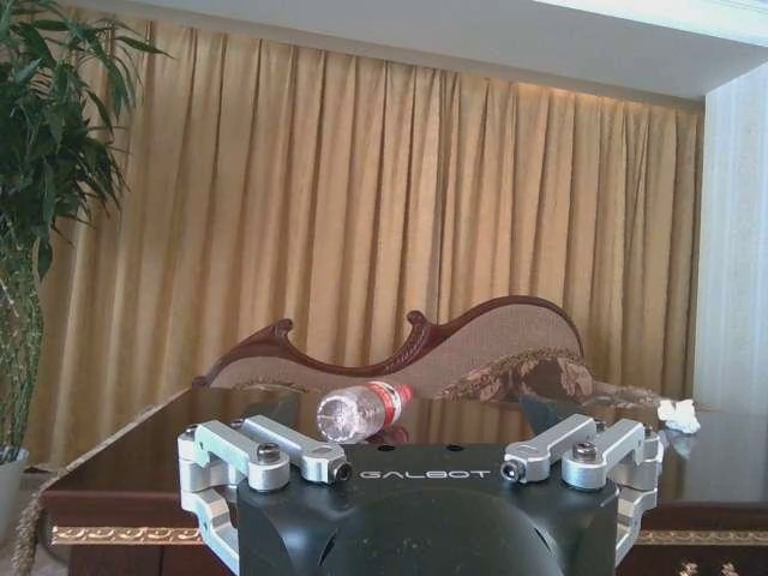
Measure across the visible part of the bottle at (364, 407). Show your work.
Real size ≈ 5.8 cm
Edges: (358, 385), (372, 435)
Size in the image = sqrt((372 - 358)^2 + (435 - 385)^2) = 52 px
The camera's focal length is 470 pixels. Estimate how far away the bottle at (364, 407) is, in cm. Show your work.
Distance = focal length * real size / size in the image = 470 * 5.8 / 52 = 52.4 cm
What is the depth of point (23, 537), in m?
0.948
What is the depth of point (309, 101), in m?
2.530
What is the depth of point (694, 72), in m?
2.330
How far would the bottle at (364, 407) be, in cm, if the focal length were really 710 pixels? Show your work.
Distance = focal length * real size / size in the image = 710 * 5.8 / 52 = 79.2 cm
